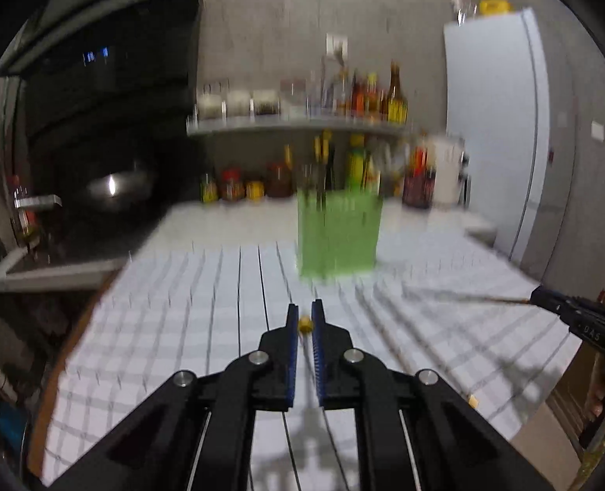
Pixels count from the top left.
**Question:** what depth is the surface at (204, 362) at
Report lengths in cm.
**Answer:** I'd estimate 24.2 centimetres.

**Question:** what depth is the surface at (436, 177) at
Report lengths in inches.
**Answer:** The surface at (436, 177) sits about 31.3 inches away.

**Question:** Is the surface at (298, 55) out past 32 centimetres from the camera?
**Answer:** Yes

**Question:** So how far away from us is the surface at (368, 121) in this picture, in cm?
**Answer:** 73.5 centimetres, roughly.

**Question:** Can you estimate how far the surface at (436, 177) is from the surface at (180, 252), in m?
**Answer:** Around 0.890 metres.

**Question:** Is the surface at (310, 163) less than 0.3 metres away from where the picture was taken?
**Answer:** No

